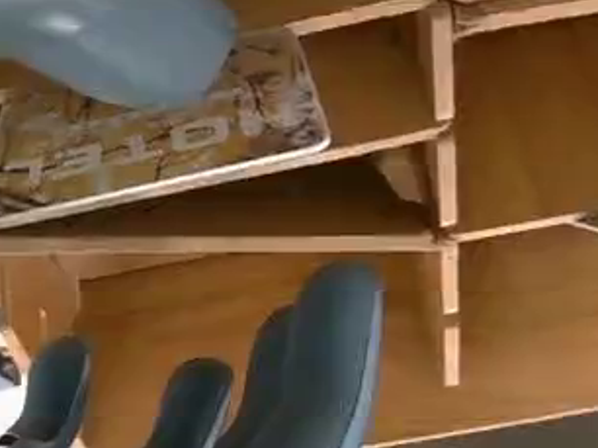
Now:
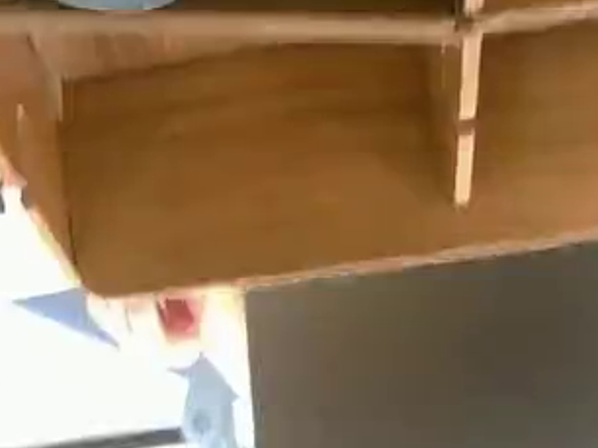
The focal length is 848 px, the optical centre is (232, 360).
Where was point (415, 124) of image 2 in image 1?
[407, 316]
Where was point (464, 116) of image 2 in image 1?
[448, 311]
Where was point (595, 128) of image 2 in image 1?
[571, 315]
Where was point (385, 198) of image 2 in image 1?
[382, 384]
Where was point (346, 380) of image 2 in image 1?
out of view
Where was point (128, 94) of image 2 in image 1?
[142, 293]
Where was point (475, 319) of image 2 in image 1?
out of view
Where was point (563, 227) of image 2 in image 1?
[550, 408]
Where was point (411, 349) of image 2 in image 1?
out of view
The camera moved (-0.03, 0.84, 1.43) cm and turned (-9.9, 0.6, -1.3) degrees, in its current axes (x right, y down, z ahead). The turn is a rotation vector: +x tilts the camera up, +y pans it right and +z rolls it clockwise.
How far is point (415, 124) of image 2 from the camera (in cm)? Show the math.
Same point in image 1: (407, 316)
Lens distortion: small
Corrected for the turn = (407, 316) rotated by (9.9, -0.6, 1.3) degrees = (404, 171)
Disparity in y = 171 - 124 = 47 px
Pixels from centre = 171 - 360 = -189 px
Depth = (focal length * move down - pixels from centre * move ahead) / disparity = (848 * 0.84 - (-189) * 1.43) / 47 = (712.32 - (-270.27)) / 47 = 982.59 / 47 = 20.9 cm
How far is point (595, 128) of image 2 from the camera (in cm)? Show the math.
Same point in image 1: (571, 315)
Lens distortion: small
Corrected for the turn = (571, 315) rotated by (9.9, -0.6, 1.3) degrees = (571, 174)
Disparity in y = 174 - 128 = 46 px
Pixels from centre = 174 - 360 = -186 px
Depth = (focal length * move down - pixels from centre * move ahead) / disparity = (848 * 0.84 - (-186) * 1.43) / 46 = (712.32 - (-265.98)) / 46 = 978.3 / 46 = 21.3 cm
